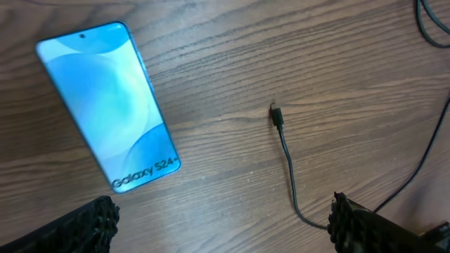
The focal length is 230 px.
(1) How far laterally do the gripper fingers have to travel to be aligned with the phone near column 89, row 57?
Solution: 117 mm to the left.
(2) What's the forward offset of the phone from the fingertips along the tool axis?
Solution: 131 mm.
